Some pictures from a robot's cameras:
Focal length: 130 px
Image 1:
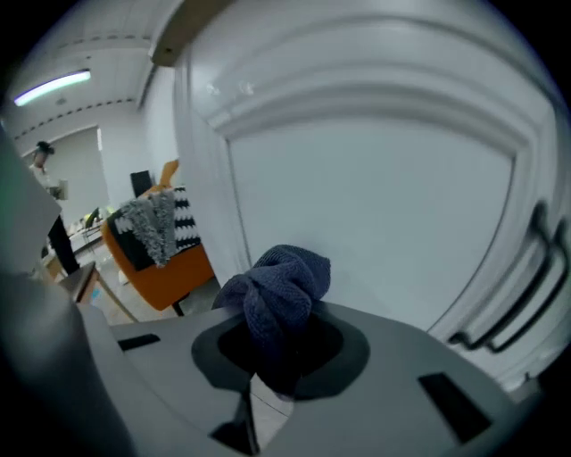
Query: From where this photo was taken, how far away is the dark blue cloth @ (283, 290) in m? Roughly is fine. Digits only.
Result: 0.08
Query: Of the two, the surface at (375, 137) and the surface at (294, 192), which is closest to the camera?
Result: surface at (375, 137)
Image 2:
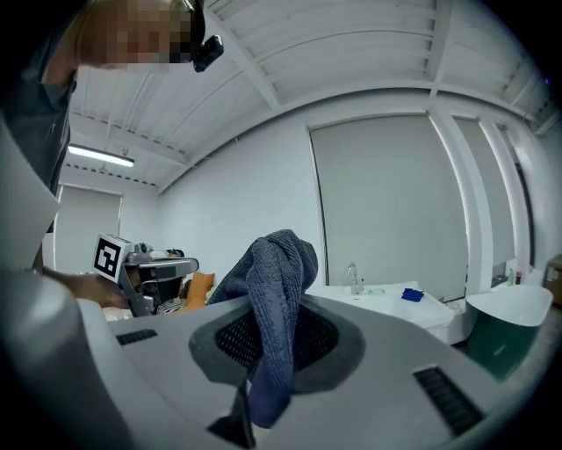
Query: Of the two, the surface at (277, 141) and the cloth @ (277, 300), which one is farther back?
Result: surface at (277, 141)
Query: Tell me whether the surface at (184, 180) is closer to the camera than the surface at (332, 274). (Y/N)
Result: N
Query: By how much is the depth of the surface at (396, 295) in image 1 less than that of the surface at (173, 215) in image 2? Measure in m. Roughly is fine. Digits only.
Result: 2.38
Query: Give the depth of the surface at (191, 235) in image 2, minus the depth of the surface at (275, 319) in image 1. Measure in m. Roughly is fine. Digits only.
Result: 1.96
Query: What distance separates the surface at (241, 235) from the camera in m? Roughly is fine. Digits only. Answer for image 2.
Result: 1.51
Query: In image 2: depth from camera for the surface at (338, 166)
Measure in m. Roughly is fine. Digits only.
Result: 1.21
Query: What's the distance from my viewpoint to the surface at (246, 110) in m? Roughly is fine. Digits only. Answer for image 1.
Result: 0.07
